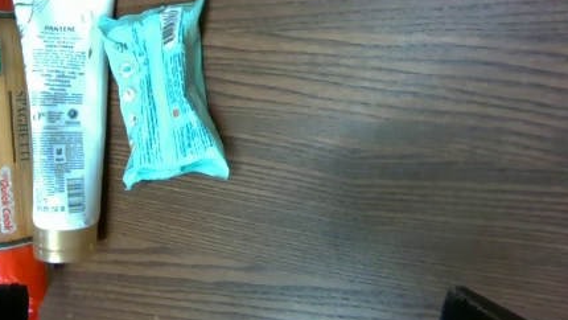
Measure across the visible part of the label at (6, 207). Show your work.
Actual size ≈ 5.0 cm
Edges: (3, 167), (9, 233)
Size in pixels = √((9 - 3)² + (233 - 167)²) = 66 px
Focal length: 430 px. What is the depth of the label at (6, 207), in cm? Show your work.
Distance from the camera = focal length · actual size / size in pixels = 430 · 5.0 / 66 = 32.6 cm
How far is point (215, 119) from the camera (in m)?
0.310
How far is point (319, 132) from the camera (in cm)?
28.5
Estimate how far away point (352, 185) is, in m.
0.281
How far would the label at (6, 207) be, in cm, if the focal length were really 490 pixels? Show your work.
Distance from the camera = focal length · actual size / size in pixels = 490 · 5.0 / 66 = 37.1 cm
